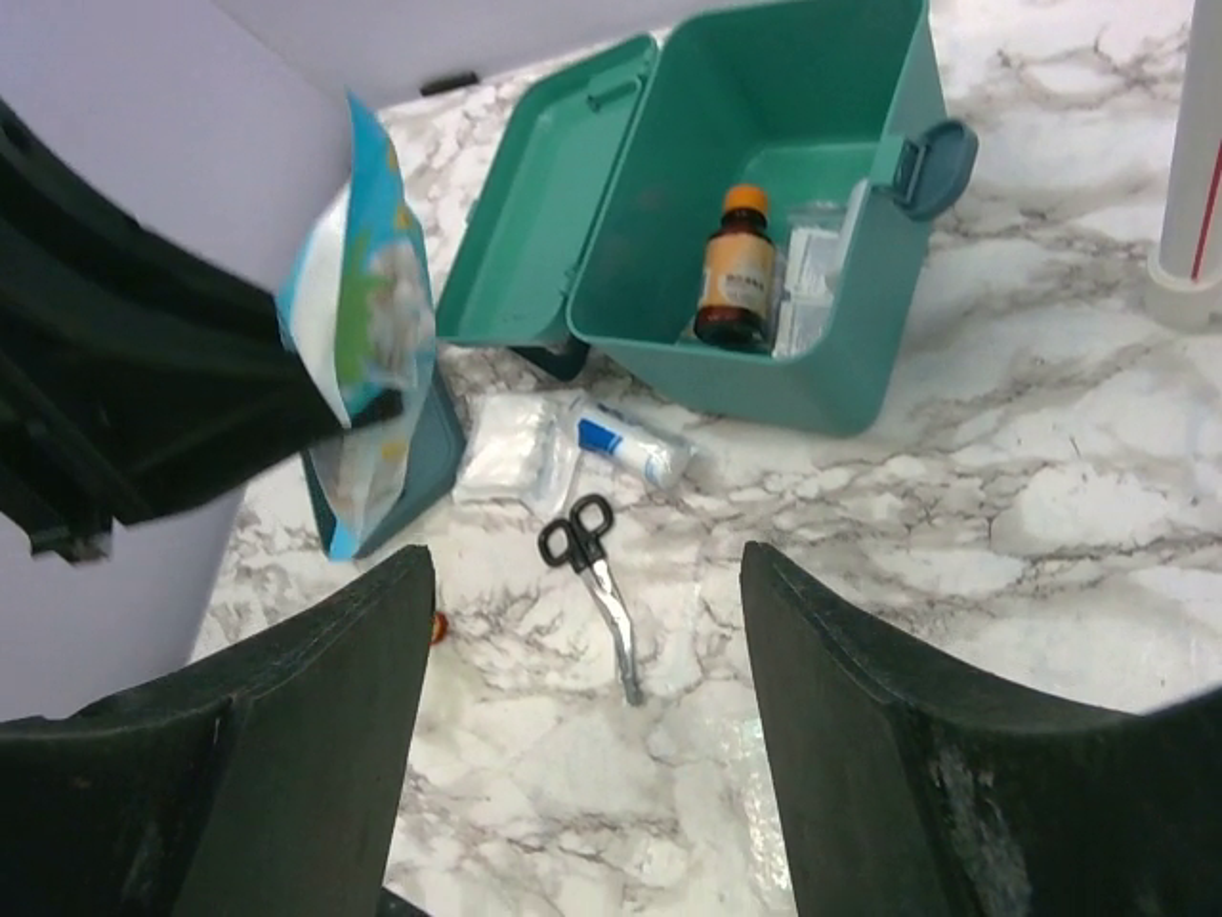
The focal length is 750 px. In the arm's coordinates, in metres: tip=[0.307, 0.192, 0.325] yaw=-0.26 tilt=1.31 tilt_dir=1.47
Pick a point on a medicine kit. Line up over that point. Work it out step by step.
Medicine kit: pixel (799, 100)
Spot straight below the gripper: (903, 690)
Offset right in the image ≈ 0.003 m
Offset up in the image ≈ 0.368 m
Image right, in the arm's axes = (cos(yaw), sin(yaw)) = (cos(-0.26), sin(-0.26)) = (0.966, -0.257)
Image up, in the arm's axes = (-sin(yaw), cos(yaw)) = (0.257, 0.966)
Move = offset right × image right + offset up × image up = 0.003 × (0.966, -0.257) + 0.368 × (0.257, 0.966) = (0.097, 0.355) m
Goal = tip + move = (0.307, 0.192) + (0.097, 0.355) = (0.404, 0.547) m
Distance to move = √(0.097² + 0.355²) = 0.368 m
Already lined up (within 0.02 m)? 0.368 ≥ 0.02, so no
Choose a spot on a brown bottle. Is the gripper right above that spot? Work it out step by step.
Brown bottle: pixel (736, 300)
Spot straight below the gripper: (903, 690)
Offset right in the image ≈ -0.051 m
Offset up in the image ≈ 0.226 m
Image right, in the arm's axes = (cos(yaw), sin(yaw)) = (cos(-0.26), sin(-0.26)) = (0.966, -0.257)
Image up, in the arm's axes = (-sin(yaw), cos(yaw)) = (0.257, 0.966)
Move = offset right × image right + offset up × image up = -0.051 × (0.966, -0.257) + 0.226 × (0.257, 0.966) = (0.009, 0.231) m
Goal = tip + move = (0.307, 0.192) + (0.009, 0.231) = (0.316, 0.423) m
Distance to move = √(0.009² + 0.231²) = 0.231 m
Lined up (within 0.02 m)? 0.231 ≥ 0.02, so no
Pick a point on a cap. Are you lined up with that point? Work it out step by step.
Cap: pixel (745, 195)
Spot straight below the gripper: (903, 690)
Offset right in the image ≈ -0.038 m
Offset up in the image ≈ 0.302 m
Image right, in the arm's axes = (cos(yaw), sin(yaw)) = (cos(-0.26), sin(-0.26)) = (0.966, -0.257)
Image up, in the arm's axes = (-sin(yaw), cos(yaw)) = (0.257, 0.966)
Move = offset right × image right + offset up × image up = -0.038 × (0.966, -0.257) + 0.302 × (0.257, 0.966) = (0.041, 0.301) m
Goal = tip + move = (0.307, 0.192) + (0.041, 0.301) = (0.348, 0.493) m
Distance to move = √(0.041² + 0.301²) = 0.304 m
Lined up (within 0.02 m)? 0.304 ≥ 0.02, so no
